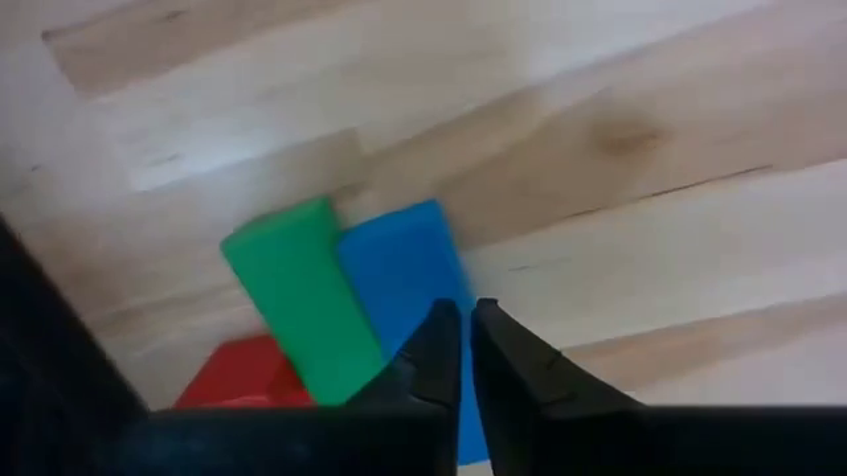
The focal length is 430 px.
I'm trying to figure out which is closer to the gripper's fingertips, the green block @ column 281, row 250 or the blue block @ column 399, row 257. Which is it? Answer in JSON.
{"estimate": "blue block"}
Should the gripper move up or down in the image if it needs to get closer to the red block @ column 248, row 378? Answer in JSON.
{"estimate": "down"}
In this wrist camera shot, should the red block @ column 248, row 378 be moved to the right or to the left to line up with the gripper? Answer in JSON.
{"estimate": "right"}
